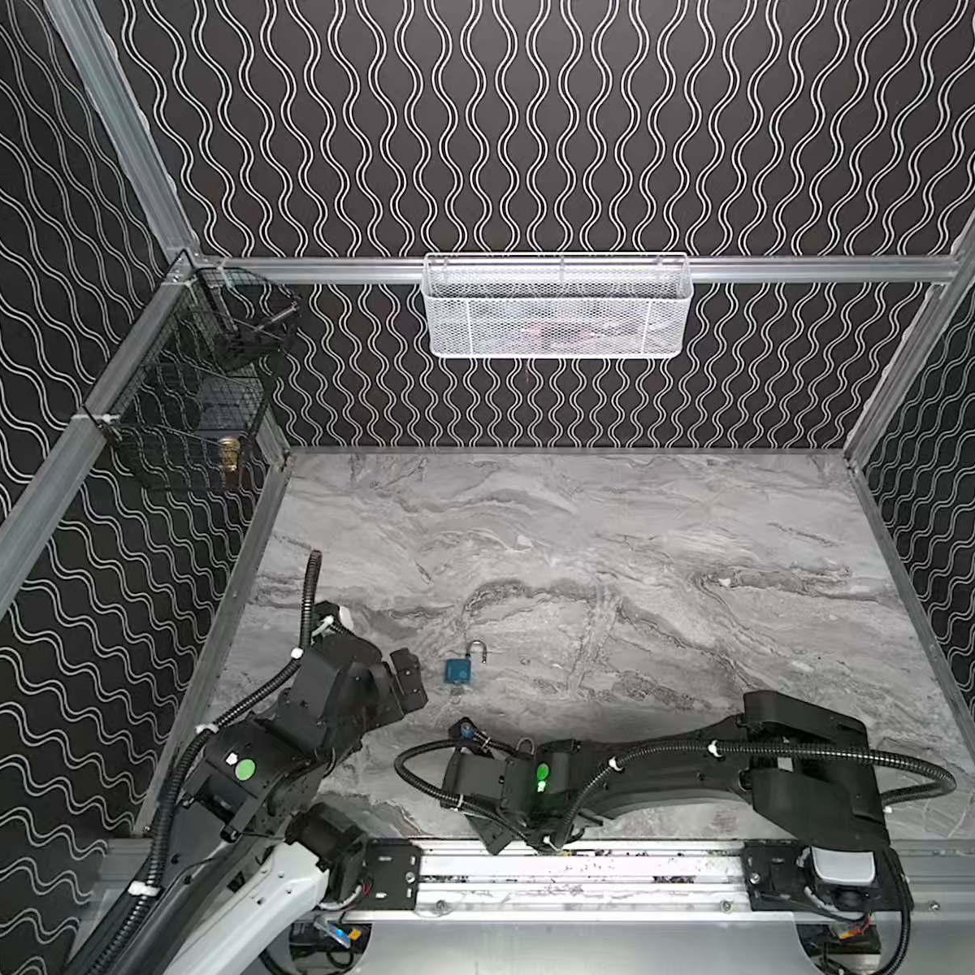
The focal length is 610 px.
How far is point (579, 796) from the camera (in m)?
0.54
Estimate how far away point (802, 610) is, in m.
1.00
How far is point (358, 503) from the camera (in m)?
1.14
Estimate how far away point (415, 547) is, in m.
1.07
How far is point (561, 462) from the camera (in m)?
1.20
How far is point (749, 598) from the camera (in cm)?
101.7
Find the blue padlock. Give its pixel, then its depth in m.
(462, 671), 0.923 m
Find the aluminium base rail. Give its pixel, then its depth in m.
(551, 881), 0.766 m
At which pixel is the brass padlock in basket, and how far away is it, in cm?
(227, 444), 82.3 cm
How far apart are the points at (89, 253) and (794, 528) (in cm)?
113.6
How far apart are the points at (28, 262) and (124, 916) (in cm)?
64.4
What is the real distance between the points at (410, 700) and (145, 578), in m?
0.47
